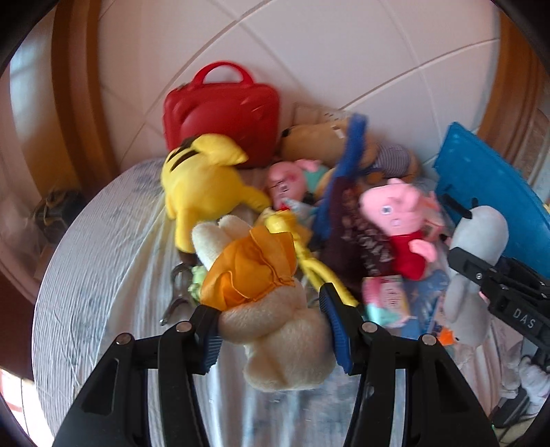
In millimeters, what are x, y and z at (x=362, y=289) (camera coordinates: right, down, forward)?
(145, 93, 317)

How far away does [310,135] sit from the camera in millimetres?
502

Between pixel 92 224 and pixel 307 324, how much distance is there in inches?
21.76

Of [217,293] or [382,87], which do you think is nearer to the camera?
[217,293]

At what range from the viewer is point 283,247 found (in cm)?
11.8

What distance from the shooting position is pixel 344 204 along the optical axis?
31.4cm

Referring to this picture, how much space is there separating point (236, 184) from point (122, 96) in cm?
52.7

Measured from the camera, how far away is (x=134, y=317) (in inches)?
10.71

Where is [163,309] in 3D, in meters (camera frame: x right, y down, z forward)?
(-0.177, 0.124, 0.292)

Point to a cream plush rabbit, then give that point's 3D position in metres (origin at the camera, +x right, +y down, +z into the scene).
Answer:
(278,330), at (0.002, 0.045, 0.090)

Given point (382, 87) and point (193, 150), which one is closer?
point (193, 150)

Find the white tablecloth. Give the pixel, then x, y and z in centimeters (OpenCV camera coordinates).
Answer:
(103, 240), at (-37.9, 1.7, 35.8)

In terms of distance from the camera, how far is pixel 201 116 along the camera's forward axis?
16.20 inches

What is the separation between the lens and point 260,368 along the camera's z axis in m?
0.082

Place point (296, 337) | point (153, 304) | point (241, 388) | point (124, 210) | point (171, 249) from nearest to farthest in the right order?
point (296, 337) < point (241, 388) < point (153, 304) < point (171, 249) < point (124, 210)

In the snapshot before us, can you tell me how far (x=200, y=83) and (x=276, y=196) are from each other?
0.334 m

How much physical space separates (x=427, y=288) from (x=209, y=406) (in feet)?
1.485

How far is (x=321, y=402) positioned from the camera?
223 mm

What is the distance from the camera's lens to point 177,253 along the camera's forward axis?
367 mm
